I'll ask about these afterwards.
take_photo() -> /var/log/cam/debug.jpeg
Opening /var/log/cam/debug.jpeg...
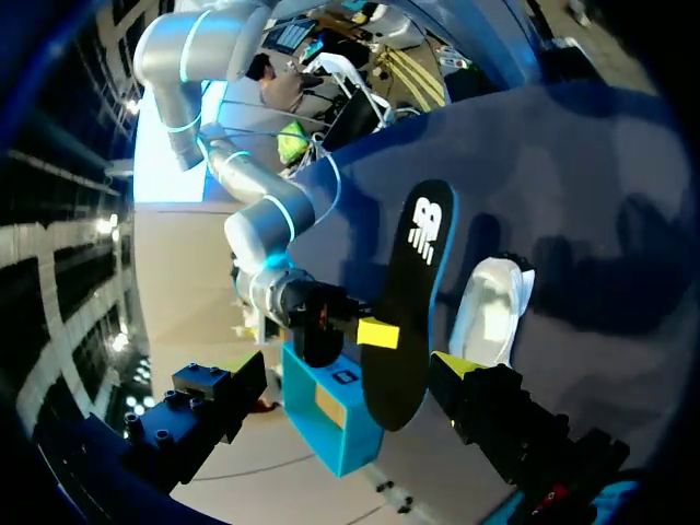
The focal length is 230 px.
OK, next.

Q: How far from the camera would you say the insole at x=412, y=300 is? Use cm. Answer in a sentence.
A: That's 20.1 cm.
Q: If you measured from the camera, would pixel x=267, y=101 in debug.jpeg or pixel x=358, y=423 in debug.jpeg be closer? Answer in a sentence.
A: That's pixel x=358, y=423 in debug.jpeg.
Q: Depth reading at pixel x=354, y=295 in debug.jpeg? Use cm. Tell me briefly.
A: About 62.7 cm.
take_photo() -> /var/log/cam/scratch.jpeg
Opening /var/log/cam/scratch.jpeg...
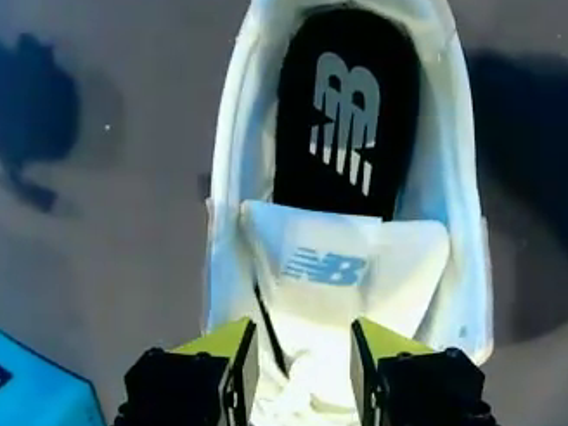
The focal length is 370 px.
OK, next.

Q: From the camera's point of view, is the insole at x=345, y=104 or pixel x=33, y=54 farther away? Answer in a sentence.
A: That would be pixel x=33, y=54.
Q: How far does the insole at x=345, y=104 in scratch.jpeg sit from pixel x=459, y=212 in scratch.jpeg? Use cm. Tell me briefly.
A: Roughly 6.8 cm.
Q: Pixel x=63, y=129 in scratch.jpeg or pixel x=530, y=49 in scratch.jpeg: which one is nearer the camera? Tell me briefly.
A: Pixel x=530, y=49 in scratch.jpeg, by the look of it.
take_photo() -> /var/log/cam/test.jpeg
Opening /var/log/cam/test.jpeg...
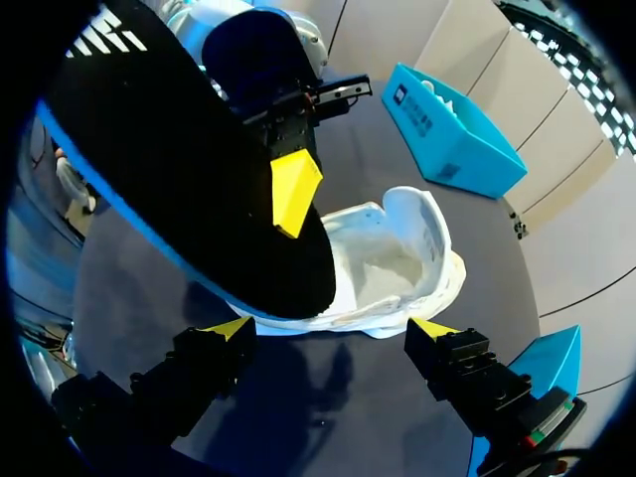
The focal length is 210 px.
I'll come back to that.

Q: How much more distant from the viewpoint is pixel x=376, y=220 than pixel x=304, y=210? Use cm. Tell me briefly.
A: 5.9 cm behind.
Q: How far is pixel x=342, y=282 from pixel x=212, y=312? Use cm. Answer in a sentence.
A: It's about 15.0 cm.
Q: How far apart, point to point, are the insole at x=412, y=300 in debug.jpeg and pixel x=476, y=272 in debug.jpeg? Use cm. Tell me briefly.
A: Approximately 10.6 cm.
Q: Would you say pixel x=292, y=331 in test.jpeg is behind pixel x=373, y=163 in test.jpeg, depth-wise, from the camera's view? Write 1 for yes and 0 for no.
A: 0
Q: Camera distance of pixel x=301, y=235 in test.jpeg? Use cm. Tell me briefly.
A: Maybe 11.1 cm.
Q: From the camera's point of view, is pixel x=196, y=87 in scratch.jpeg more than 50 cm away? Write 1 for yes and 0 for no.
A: 0
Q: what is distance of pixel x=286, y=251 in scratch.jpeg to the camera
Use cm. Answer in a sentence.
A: I'd estimate 12.4 cm.
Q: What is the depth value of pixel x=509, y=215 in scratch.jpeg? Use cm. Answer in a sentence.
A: It's about 18.6 cm away.
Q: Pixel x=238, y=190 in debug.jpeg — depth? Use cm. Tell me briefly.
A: 41.1 cm or so.
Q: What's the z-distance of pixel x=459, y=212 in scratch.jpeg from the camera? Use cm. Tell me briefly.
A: Looks like 10.7 cm.
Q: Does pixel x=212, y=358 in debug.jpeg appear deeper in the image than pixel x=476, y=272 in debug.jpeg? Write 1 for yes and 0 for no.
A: 1
